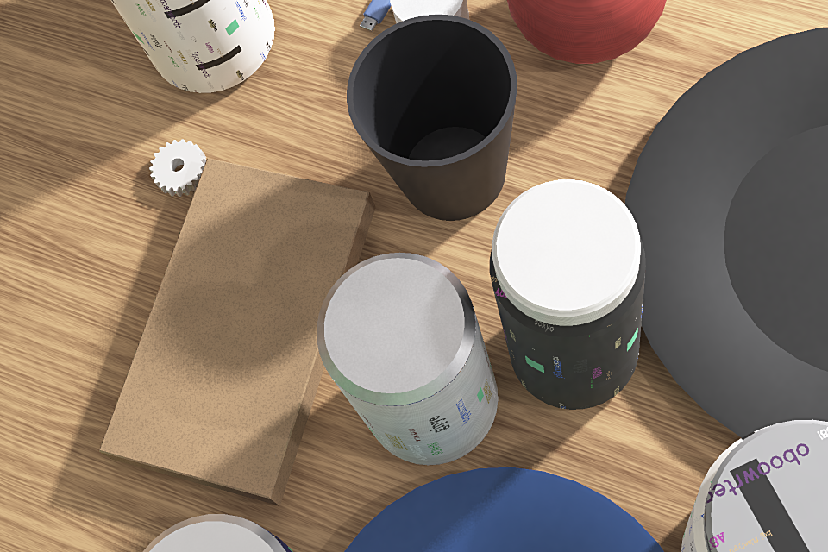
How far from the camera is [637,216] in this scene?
2.066ft

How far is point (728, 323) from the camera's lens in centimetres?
61.0

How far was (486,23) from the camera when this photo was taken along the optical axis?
0.70 meters

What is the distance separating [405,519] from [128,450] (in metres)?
0.14

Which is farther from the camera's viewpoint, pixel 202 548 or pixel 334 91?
pixel 334 91

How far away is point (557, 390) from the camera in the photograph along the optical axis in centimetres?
57.9

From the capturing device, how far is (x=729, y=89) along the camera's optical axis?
0.65m

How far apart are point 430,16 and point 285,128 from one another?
0.426 ft

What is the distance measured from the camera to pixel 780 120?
0.64m

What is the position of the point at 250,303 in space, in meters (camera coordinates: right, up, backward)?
(-0.082, -0.014, -0.636)

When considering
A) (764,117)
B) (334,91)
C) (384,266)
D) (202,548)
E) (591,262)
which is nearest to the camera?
(591,262)

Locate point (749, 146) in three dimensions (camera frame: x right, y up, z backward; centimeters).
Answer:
(17.1, 6.6, -64.2)

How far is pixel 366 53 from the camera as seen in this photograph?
0.59 m

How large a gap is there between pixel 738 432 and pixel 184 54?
0.34m

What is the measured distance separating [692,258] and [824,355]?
7.8 cm

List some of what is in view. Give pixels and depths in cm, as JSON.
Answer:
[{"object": "gear", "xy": [173, 159], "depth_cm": 68.6}, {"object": "plug", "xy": [375, 14], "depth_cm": 70.2}]

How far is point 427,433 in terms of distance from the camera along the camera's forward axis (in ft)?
1.81

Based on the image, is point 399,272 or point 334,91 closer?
point 399,272
